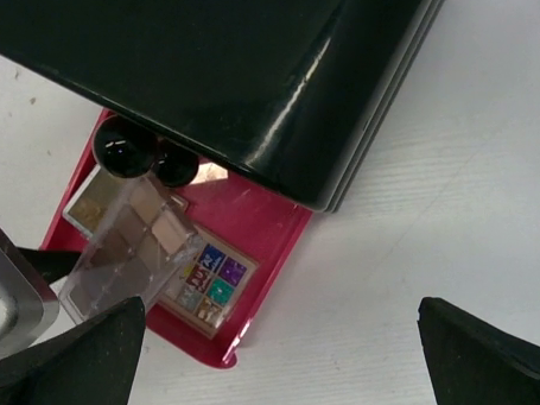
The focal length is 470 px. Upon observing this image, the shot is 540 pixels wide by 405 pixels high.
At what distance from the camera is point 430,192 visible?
34.6cm

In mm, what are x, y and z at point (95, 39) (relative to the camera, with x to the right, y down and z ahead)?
(-72, -67, 200)

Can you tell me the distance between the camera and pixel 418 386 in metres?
0.341

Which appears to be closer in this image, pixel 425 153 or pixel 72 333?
pixel 72 333

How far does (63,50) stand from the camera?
0.202m

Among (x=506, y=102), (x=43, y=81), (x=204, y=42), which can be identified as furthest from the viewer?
(x=43, y=81)

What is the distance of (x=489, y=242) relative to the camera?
33.6cm

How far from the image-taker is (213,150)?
0.621ft

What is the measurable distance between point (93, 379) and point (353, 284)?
267mm

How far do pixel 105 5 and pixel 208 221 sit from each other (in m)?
0.192

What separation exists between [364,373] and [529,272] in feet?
0.470

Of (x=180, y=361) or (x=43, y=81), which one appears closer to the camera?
(x=180, y=361)

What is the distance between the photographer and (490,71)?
341mm

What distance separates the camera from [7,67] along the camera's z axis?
1.355 feet

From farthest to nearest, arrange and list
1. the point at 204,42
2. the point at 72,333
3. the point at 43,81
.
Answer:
the point at 43,81
the point at 204,42
the point at 72,333

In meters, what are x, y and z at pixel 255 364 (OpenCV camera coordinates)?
(-0.011, 0.129, 0.365)

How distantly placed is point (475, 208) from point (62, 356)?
31.3 cm

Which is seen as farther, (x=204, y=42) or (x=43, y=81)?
(x=43, y=81)

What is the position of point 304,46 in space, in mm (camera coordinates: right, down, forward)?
(13, -60, 185)

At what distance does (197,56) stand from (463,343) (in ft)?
0.476

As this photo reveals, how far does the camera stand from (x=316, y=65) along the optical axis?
0.610 feet

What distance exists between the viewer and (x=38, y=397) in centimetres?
8.5

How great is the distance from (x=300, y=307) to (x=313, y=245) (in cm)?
4.9
